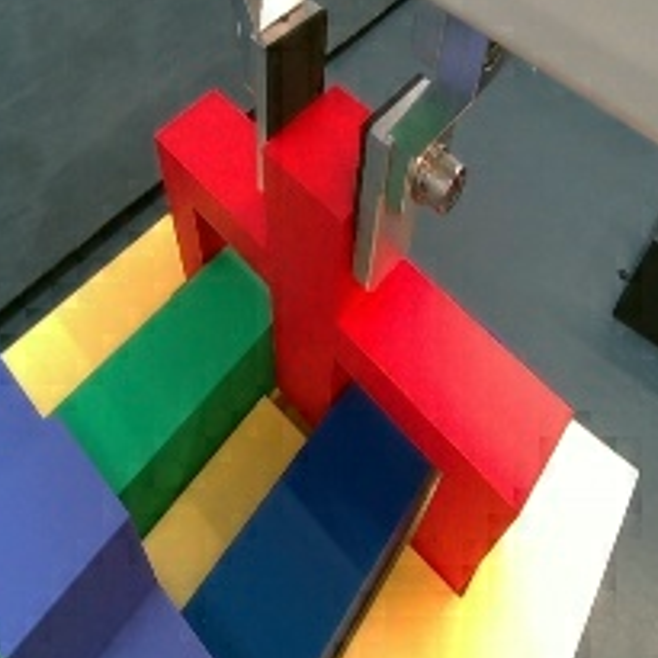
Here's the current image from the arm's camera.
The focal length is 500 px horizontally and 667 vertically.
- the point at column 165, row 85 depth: 349mm
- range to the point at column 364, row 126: 113mm
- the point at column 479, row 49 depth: 93mm
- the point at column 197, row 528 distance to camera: 185mm
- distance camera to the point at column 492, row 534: 143mm
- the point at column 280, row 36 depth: 122mm
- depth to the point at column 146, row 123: 340mm
